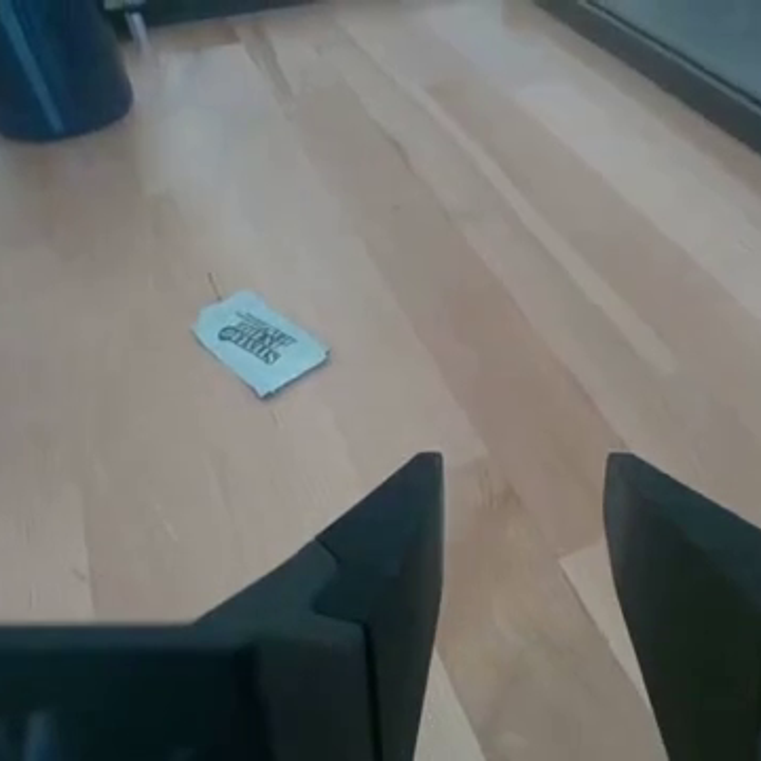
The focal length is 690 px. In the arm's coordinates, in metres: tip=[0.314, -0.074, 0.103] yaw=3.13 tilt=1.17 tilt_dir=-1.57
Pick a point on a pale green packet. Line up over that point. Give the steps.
Pale green packet: at (267, 349)
Where the gripper would land: (518, 754)
Offset right in the image ≈ -0.102 m
Offset up in the image ≈ 0.157 m
Image right, in the arm's axes = (cos(yaw), sin(yaw)) = (cos(3.13), sin(3.13)) = (-1.000, 0.012)
Image up, in the arm's axes = (-sin(yaw), cos(yaw)) = (-0.012, -1.000)
Move = offset right × image right + offset up × image up = -0.102 × (-1.000, 0.012) + 0.157 × (-0.012, -1.000) = (0.100, -0.158) m
New position = tip + move = (0.314, -0.074) + (0.100, -0.158) = (0.414, -0.232) m
Length of the move = √(0.100² + (-0.158)²) = 0.187 m
Lined up already (within 0.02 m)? 0.187 ≥ 0.02, so no
